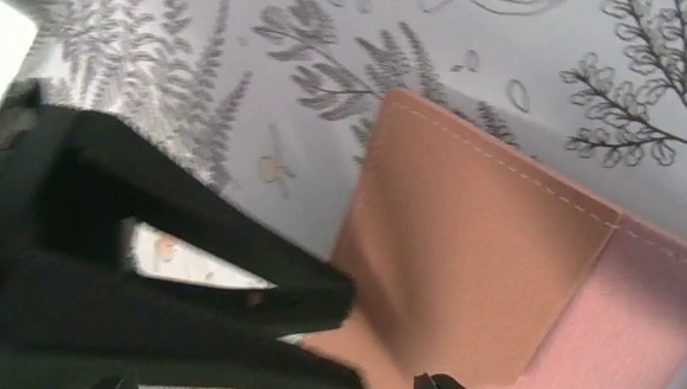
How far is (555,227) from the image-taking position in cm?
12.5

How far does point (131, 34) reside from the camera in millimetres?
229

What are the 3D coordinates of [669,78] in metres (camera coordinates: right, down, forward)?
(0.056, -0.020, 0.109)

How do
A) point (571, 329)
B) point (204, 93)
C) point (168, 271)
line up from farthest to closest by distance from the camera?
point (168, 271) > point (204, 93) > point (571, 329)

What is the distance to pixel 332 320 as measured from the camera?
0.525ft

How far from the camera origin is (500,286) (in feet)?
0.44

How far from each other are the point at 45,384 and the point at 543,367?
0.10m

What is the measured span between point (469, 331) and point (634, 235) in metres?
0.04

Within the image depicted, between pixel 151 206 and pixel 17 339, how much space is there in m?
0.05

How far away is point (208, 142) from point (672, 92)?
0.453 feet

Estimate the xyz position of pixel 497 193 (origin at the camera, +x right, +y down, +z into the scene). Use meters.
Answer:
(0.032, 0.000, 0.132)

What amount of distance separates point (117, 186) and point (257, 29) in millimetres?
71

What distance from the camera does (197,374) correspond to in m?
0.11

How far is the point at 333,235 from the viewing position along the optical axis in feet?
0.55

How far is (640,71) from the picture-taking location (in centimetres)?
11.2

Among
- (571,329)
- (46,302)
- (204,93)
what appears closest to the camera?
(46,302)

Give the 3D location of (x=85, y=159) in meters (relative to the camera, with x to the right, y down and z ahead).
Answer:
(-0.058, -0.008, 0.128)

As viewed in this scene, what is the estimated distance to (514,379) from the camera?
135 millimetres

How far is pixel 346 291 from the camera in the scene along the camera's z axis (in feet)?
0.51

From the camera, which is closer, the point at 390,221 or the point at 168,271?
the point at 390,221

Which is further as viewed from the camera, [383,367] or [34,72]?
[34,72]

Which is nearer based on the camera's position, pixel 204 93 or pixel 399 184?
pixel 399 184

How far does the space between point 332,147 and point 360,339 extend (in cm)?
5.3
